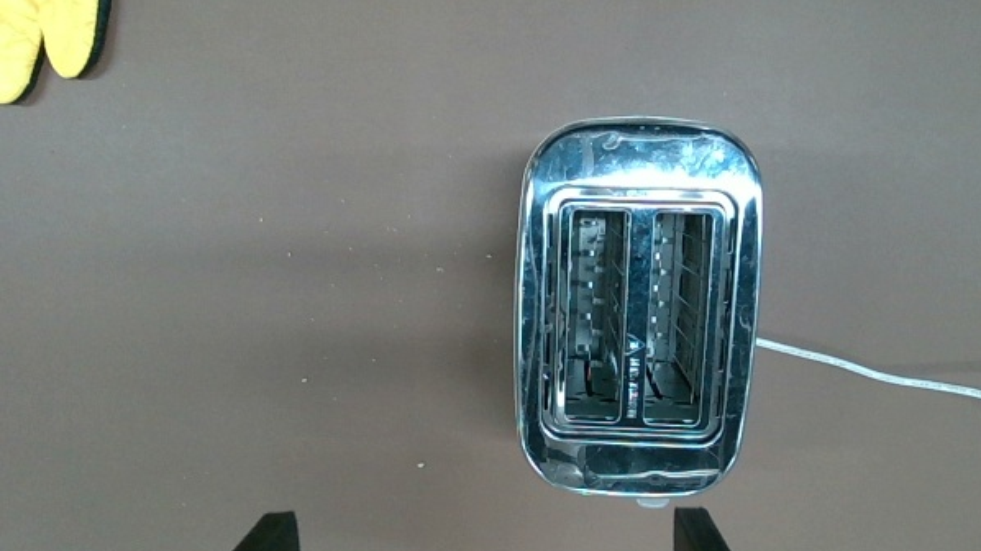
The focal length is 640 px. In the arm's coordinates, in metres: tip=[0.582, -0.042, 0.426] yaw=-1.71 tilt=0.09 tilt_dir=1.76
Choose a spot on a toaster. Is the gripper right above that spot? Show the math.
Toaster: at (640, 312)
Going straight down, the gripper lands at: (542, 324)
Gap right in the picture: about 0.064 m
Gap up in the picture: about 0.008 m
Picture right, in the arm's axes = (cos(yaw), sin(yaw)) = (cos(-1.71), sin(-1.71)) = (-0.139, -0.990)
Picture up, in the arm's axes = (-sin(yaw), cos(yaw)) = (0.990, -0.139)
Move = gap right * picture right + gap up * picture up = 0.064 * (-0.139, -0.990) + 0.008 * (0.990, -0.139) = (-0.001, -0.064) m
New position = tip + move = (0.582, -0.042) + (-0.001, -0.064) = (0.581, -0.106) m
Distance to move = sqrt((-0.001)^2 + (-0.064)^2) = 0.064 m
Lined up (within 0.02 m)? 0.064 >= 0.02, so no
